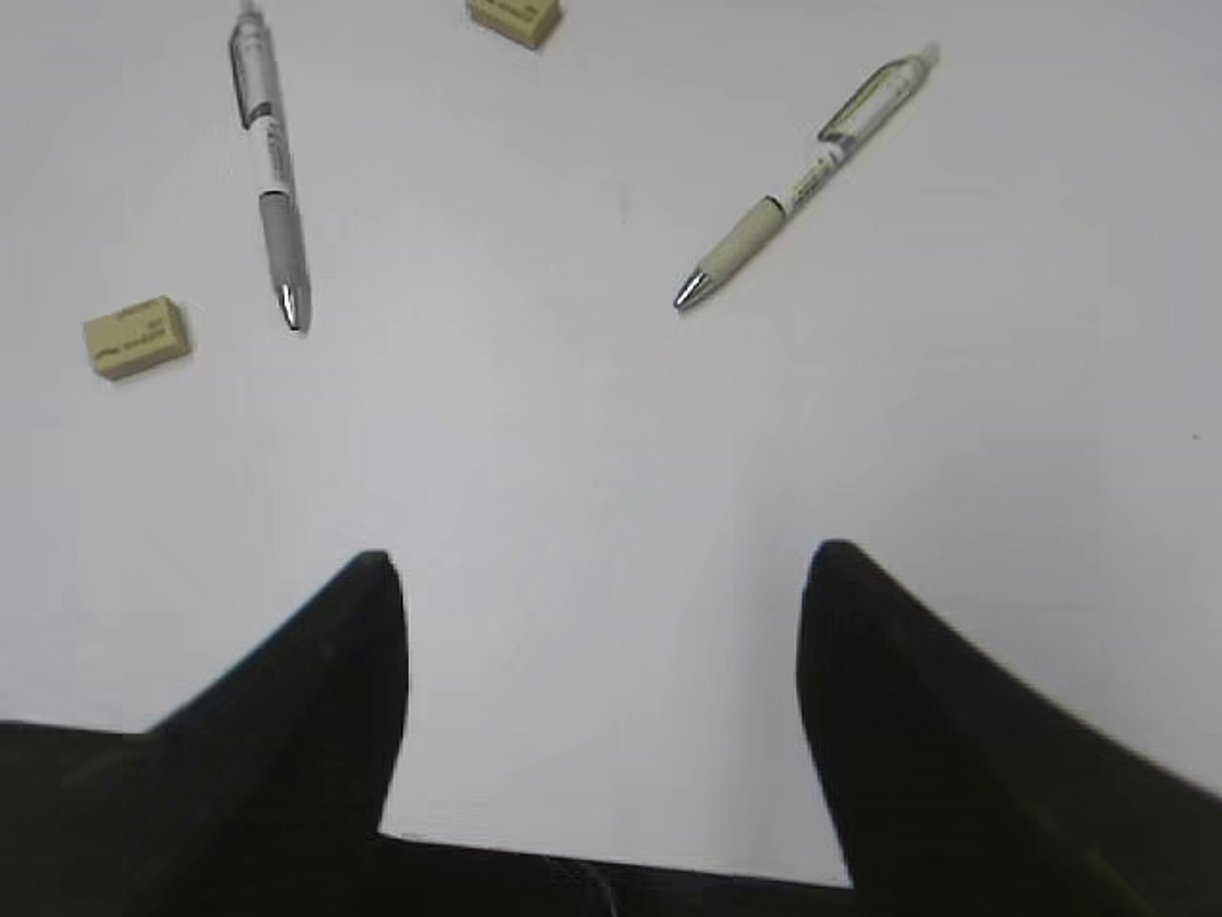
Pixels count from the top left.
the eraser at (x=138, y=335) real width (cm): 2.3
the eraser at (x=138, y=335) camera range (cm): 34.9
